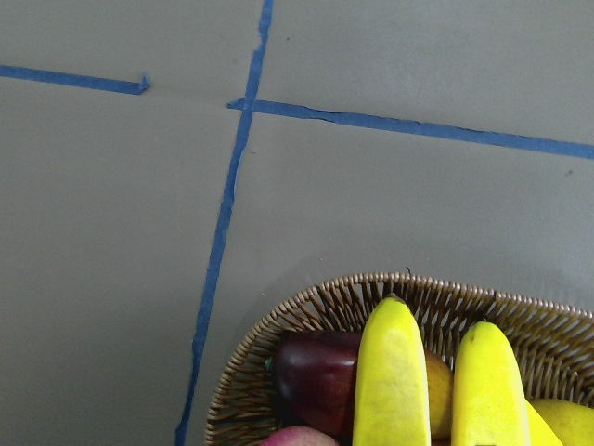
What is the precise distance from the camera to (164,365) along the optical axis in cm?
33.1

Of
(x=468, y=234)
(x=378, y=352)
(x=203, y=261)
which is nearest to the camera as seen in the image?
(x=378, y=352)

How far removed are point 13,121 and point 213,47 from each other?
0.602 feet

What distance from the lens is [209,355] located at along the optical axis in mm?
327

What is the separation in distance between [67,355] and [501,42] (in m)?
0.415

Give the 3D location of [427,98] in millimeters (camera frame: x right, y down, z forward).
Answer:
(98, -93, 325)

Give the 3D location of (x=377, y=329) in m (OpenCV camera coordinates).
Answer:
(0.044, 0.059, 0.236)

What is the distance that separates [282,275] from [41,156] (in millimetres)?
228

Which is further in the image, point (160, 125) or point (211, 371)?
point (160, 125)

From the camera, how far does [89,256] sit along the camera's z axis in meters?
0.346

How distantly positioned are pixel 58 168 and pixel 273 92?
189 millimetres

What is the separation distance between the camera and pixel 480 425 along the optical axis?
8.70 inches

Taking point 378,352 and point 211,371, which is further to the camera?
point 211,371

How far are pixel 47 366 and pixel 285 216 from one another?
0.739 feet

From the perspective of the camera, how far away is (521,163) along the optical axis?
31.2cm

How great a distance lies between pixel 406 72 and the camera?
0.328 m

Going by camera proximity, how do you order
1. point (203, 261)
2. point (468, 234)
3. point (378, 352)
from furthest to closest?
point (203, 261) > point (468, 234) > point (378, 352)

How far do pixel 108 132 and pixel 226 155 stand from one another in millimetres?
104

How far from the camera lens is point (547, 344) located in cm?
28.2

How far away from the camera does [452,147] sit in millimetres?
319

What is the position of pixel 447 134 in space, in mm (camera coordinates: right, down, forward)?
(112, -65, 320)

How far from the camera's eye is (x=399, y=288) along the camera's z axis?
0.900 ft
